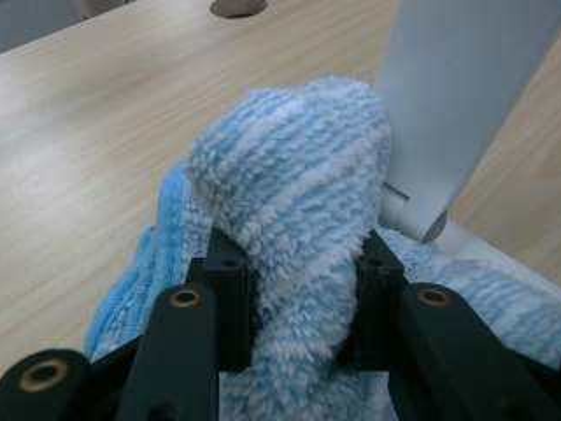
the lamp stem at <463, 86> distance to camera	0.106 m
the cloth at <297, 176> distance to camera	0.088 m
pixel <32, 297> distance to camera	0.155 m
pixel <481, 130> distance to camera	0.109 m
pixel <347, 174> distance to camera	0.091 m
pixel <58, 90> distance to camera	0.251 m
